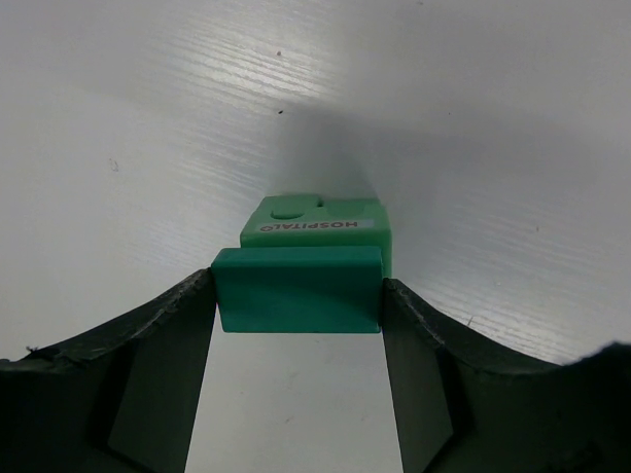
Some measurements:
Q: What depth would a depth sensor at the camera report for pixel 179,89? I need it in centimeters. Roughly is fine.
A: Its depth is about 20 centimetres.
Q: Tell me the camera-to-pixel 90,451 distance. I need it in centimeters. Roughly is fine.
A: Around 7 centimetres.
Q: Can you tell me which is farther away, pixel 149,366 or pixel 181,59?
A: That would be pixel 181,59.
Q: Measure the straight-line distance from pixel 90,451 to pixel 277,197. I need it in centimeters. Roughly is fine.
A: 15 centimetres or so.
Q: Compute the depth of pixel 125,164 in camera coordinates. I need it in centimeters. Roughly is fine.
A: About 21 centimetres.
